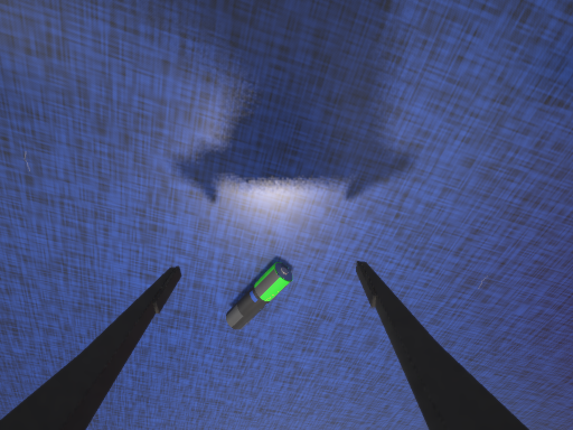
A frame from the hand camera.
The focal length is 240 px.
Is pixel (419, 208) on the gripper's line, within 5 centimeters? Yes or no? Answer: no
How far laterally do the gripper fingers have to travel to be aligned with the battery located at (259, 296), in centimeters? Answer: left: 1.1 centimeters
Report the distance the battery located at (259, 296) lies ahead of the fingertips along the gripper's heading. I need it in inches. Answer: 1.8 inches
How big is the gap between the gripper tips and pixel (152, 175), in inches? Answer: 4.1 inches
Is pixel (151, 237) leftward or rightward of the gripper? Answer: left
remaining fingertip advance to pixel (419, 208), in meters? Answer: 0.059 meters
